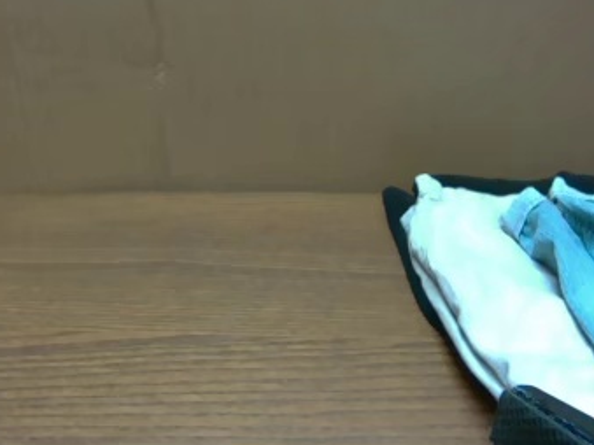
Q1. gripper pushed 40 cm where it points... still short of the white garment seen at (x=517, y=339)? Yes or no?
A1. No.

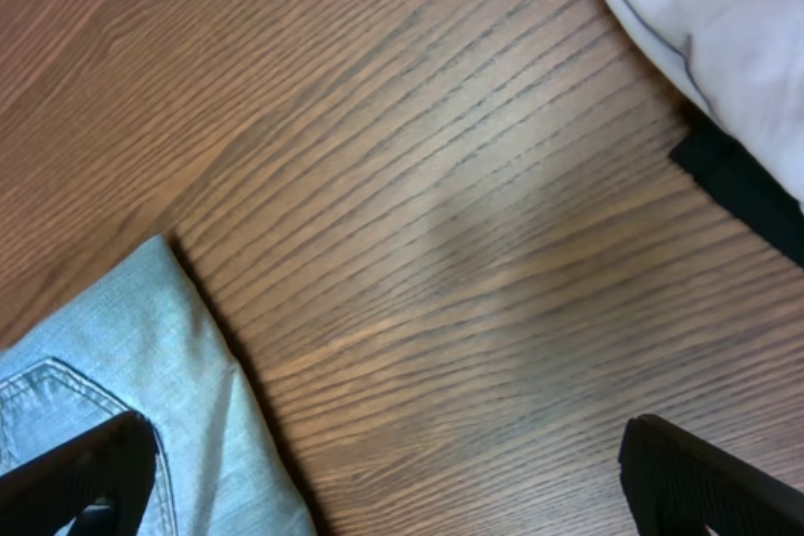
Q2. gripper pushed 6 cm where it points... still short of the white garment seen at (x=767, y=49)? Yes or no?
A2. Yes.

